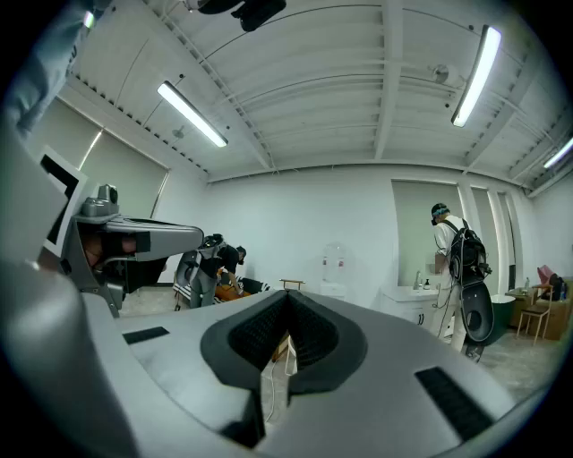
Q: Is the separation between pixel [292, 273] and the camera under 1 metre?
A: No.
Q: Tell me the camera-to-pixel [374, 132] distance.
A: 1.54 metres.
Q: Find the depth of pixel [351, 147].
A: 1.92 metres.
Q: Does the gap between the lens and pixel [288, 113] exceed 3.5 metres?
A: No.
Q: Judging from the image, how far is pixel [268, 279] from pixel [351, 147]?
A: 2.56 metres.
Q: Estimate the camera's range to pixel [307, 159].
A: 2.29 metres.
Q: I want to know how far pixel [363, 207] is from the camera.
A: 1.89 metres.
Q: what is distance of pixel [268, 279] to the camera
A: 2.11 metres.
